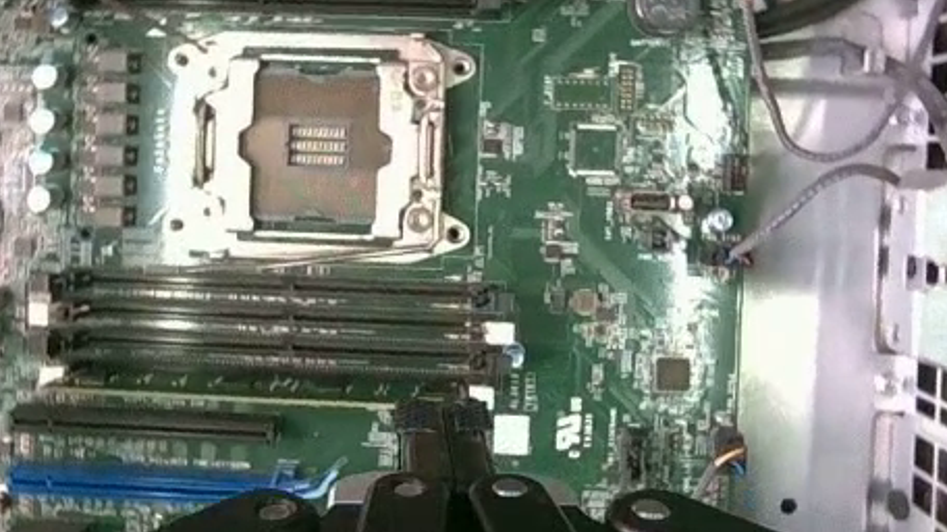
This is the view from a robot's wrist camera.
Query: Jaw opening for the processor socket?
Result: 9.2 cm
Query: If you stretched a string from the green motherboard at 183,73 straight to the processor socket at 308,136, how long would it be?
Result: 4.8 cm
